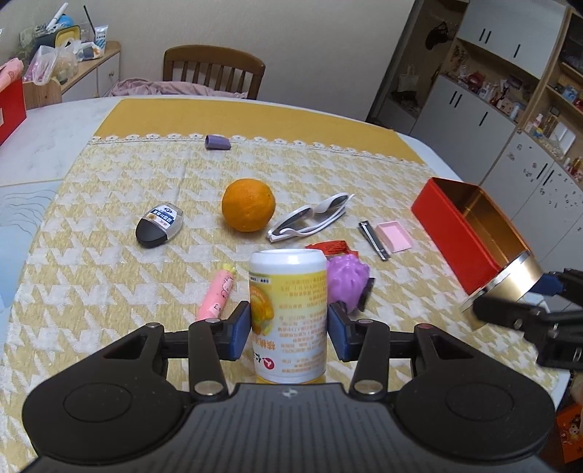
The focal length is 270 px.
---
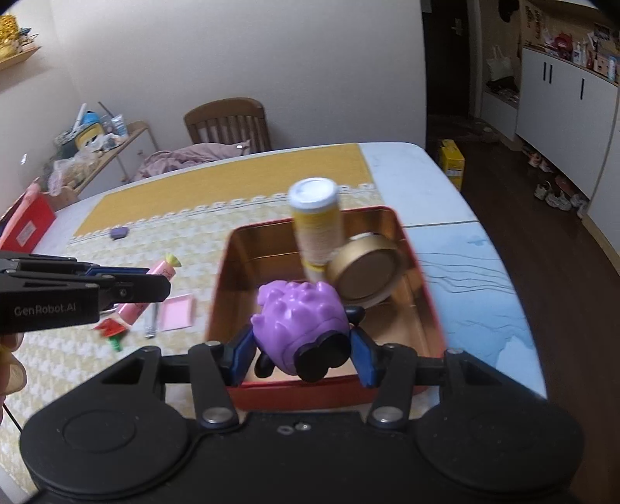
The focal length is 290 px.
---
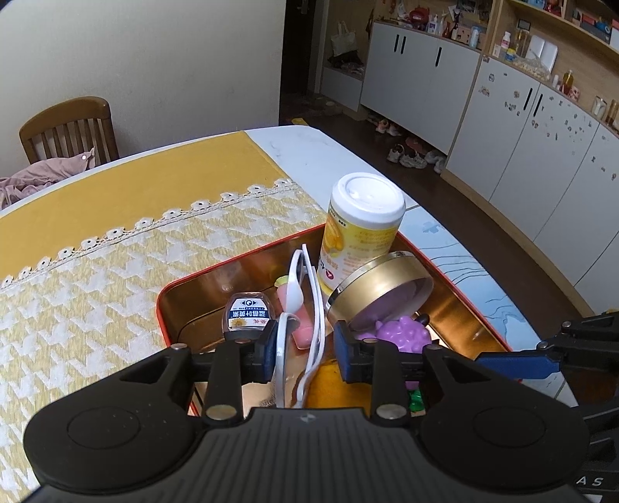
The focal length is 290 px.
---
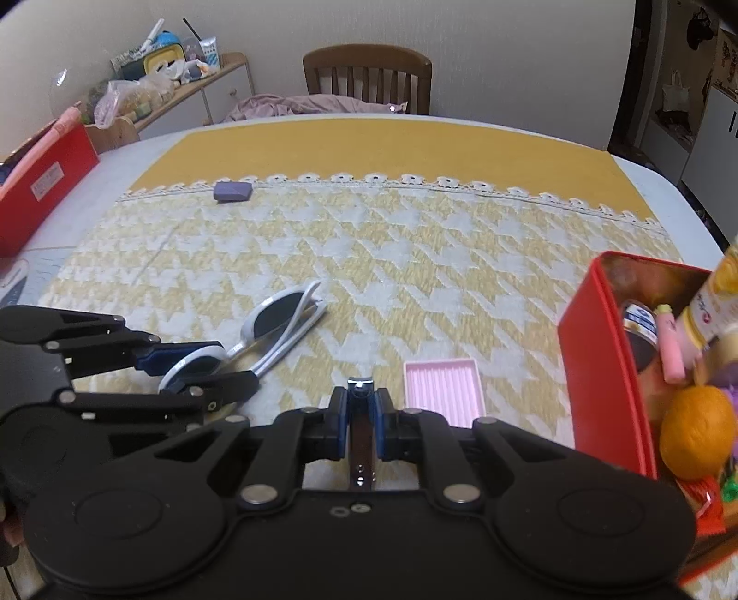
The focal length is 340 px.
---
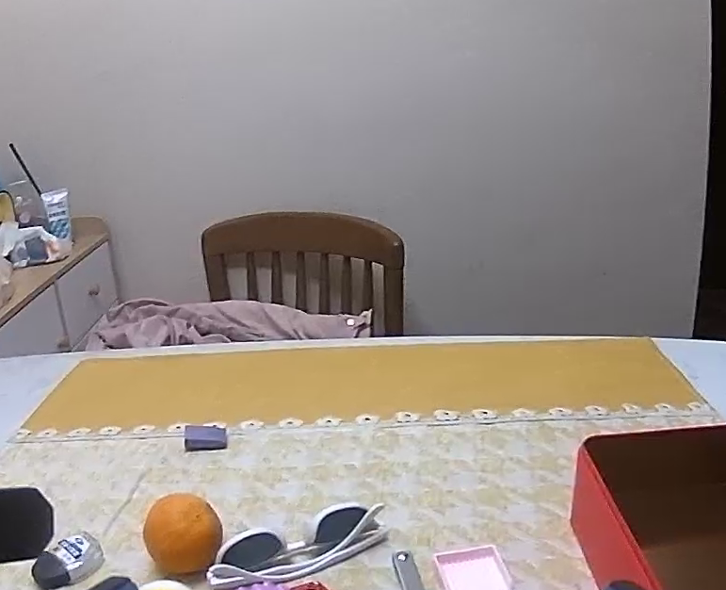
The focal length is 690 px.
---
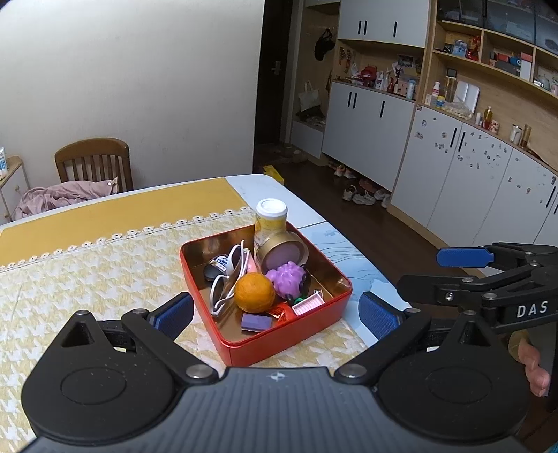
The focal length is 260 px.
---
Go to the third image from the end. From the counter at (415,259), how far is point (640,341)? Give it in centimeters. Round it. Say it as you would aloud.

Seventeen centimetres.

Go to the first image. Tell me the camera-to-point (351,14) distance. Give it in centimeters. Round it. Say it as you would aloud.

Ninety-one centimetres.

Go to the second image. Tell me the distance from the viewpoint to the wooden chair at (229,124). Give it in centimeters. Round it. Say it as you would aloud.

One hundred twelve centimetres.

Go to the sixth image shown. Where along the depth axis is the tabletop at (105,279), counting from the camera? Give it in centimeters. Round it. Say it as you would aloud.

Thirty-seven centimetres.

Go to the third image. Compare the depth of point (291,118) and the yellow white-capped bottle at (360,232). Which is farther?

Point (291,118).

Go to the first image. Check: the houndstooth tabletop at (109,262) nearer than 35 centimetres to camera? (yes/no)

Yes.

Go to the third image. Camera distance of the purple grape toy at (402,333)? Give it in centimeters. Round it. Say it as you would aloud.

Seventeen centimetres.

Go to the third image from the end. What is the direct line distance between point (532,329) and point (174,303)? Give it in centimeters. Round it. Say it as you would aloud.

Twenty-six centimetres.

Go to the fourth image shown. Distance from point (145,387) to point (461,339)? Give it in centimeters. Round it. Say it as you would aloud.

Twenty-one centimetres.

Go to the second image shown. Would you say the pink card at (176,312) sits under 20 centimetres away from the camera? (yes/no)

No.

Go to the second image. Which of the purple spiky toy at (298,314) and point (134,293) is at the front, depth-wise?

The purple spiky toy at (298,314).

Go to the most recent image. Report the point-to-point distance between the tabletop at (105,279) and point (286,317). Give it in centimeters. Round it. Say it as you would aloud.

Thirty-one centimetres.

